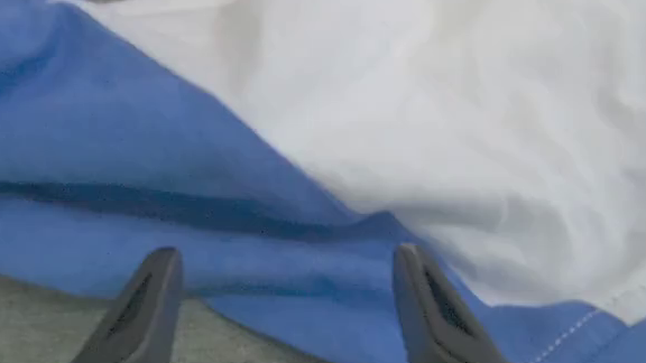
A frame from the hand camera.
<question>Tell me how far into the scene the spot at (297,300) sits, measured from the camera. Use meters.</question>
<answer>0.139m.</answer>
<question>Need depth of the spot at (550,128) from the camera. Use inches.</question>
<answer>7.8in.</answer>
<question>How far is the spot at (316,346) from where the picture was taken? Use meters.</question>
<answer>0.133m.</answer>
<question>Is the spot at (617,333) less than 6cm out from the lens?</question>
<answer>No.</answer>
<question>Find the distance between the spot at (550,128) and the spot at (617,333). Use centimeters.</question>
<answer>7.2cm.</answer>
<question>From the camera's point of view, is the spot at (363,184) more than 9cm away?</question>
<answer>Yes.</answer>
